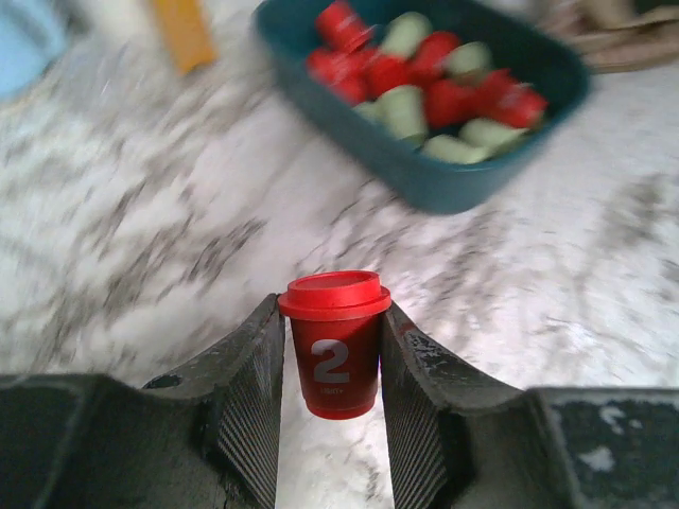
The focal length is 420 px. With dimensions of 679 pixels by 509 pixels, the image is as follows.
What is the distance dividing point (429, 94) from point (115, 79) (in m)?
0.292

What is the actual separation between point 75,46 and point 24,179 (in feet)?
0.581

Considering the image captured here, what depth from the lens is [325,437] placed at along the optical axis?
22.9 cm

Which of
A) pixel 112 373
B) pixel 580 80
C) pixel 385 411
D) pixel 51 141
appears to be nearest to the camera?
pixel 385 411

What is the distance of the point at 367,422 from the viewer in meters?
0.232

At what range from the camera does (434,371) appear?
0.082 metres

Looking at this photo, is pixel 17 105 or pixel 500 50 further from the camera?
pixel 17 105

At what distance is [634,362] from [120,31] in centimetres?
49.5

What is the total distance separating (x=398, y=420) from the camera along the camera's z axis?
9.8cm

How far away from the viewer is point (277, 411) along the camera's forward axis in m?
0.115

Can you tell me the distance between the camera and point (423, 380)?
0.077m

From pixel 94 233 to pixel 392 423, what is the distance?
10.94 inches

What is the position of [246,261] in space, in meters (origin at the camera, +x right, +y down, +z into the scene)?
(-0.064, 0.004, 0.286)

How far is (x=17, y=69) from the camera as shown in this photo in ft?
1.176

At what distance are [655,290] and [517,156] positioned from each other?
0.441ft

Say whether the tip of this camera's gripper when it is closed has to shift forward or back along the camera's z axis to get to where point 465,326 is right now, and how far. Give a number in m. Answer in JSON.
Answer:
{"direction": "forward", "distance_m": 0.110}

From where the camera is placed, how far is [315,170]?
32.7 cm

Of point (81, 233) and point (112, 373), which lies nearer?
point (112, 373)

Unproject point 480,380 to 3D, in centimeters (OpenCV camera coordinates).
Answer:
(2.6, 2.3, 7.8)

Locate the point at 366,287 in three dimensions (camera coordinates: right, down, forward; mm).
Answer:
(8, 10, 125)

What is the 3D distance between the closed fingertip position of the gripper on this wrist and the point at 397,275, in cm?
13.7

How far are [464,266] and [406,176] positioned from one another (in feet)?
0.237

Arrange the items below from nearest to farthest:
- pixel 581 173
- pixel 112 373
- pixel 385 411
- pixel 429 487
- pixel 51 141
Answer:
pixel 429 487 < pixel 385 411 < pixel 112 373 < pixel 581 173 < pixel 51 141

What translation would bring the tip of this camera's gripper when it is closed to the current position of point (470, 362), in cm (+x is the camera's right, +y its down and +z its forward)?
(8.5, 4.6, 9.9)

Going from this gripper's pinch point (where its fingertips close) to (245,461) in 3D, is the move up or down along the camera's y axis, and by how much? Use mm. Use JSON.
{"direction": "down", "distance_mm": 21}

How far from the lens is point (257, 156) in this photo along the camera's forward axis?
33.6cm

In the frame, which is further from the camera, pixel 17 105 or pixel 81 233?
pixel 17 105
